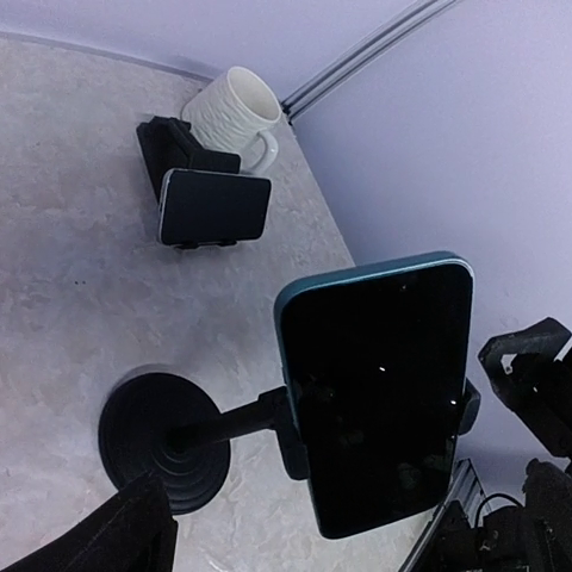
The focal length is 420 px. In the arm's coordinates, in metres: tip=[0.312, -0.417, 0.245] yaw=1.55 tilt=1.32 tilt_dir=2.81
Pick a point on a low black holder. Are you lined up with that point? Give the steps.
Low black holder: pixel (162, 428)
Going straight down, the gripper lands at: (70, 518)
Error right in the picture ≈ 0.051 m
Error up in the picture ≈ 0.086 m
Picture right, in the arm's axes = (cos(yaw), sin(yaw)) = (cos(1.55), sin(1.55)) = (0.021, 1.000)
Picture up, in the arm's axes = (-sin(yaw), cos(yaw)) = (-1.000, 0.021)
Move = error right * picture right + error up * picture up = 0.051 * (0.021, 1.000) + 0.086 * (-1.000, 0.021) = (-0.085, 0.053) m
Target = tip + move = (0.312, -0.417) + (-0.085, 0.053) = (0.227, -0.364) m
Distance to move = sqrt((-0.085)^2 + 0.053^2) = 0.100 m
Lined up (within 0.02 m)? 0.100 >= 0.02, so no
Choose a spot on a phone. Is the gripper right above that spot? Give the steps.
Phone: pixel (373, 336)
Going straight down, the gripper lands at: (70, 518)
Error right in the picture ≈ 0.015 m
Error up in the picture ≈ 0.055 m
Picture right, in the arm's axes = (cos(yaw), sin(yaw)) = (cos(1.55), sin(1.55)) = (0.021, 1.000)
Picture up, in the arm's axes = (-sin(yaw), cos(yaw)) = (-1.000, 0.021)
Move = error right * picture right + error up * picture up = 0.015 * (0.021, 1.000) + 0.055 * (-1.000, 0.021) = (-0.055, 0.016) m
Target = tip + move = (0.312, -0.417) + (-0.055, 0.016) = (0.257, -0.401) m
Distance to move = sqrt((-0.055)^2 + 0.016^2) = 0.057 m
Lined up (within 0.02 m)? 0.057 >= 0.02, so no
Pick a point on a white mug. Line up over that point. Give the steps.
White mug: pixel (236, 112)
Going straight down, the gripper lands at: (70, 518)
Error right in the picture ≈ -0.003 m
Error up in the picture ≈ 0.411 m
Picture right, in the arm's axes = (cos(yaw), sin(yaw)) = (cos(1.55), sin(1.55)) = (0.021, 1.000)
Picture up, in the arm's axes = (-sin(yaw), cos(yaw)) = (-1.000, 0.021)
Move = error right * picture right + error up * picture up = -0.003 * (0.021, 1.000) + 0.411 * (-1.000, 0.021) = (-0.411, 0.006) m
Target = tip + move = (0.312, -0.417) + (-0.411, 0.006) = (-0.099, -0.411) m
Distance to move = sqrt((-0.411)^2 + 0.006^2) = 0.411 m
Lined up before the move (within 0.02 m)? 0.411 >= 0.02, so no
